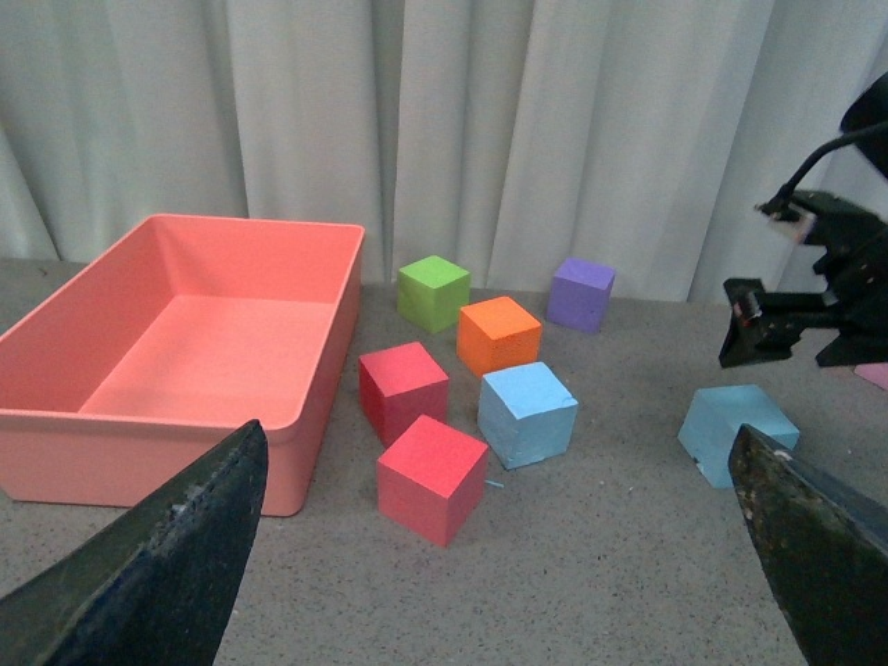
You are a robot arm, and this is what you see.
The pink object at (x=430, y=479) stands 6 centimeters high.
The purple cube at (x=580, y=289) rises 6 centimeters from the table.
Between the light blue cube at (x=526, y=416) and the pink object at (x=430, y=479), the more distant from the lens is the light blue cube.
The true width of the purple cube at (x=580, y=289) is 7 centimeters.
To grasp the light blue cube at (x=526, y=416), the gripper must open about 9 centimeters.
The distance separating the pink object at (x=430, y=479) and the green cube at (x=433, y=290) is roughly 27 centimeters.
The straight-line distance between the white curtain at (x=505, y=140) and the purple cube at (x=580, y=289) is 20 centimeters.
